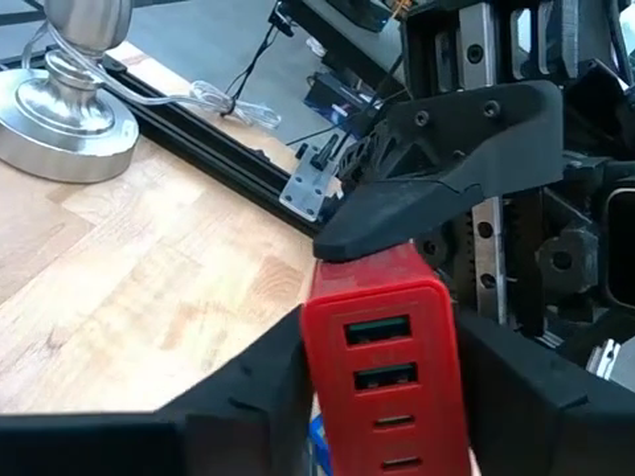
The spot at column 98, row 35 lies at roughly 35 cm from the camera.
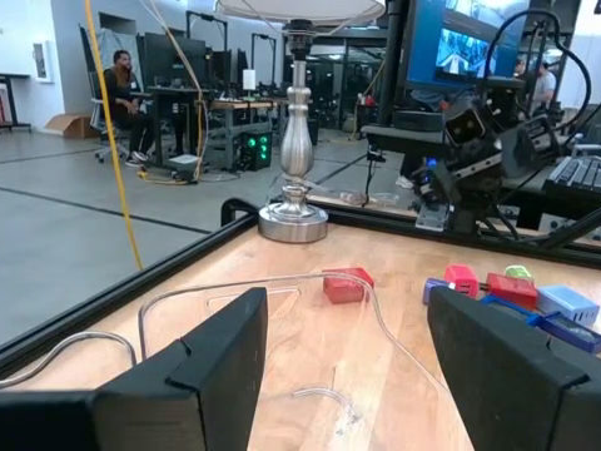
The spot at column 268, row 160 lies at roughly 514 cm from the camera.
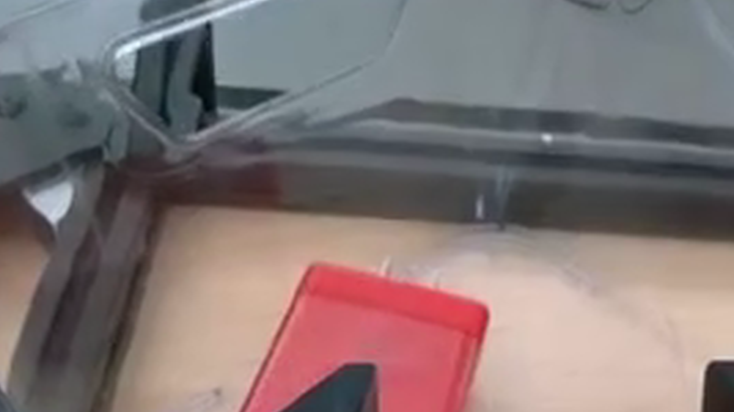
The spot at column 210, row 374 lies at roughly 23 cm from the camera.
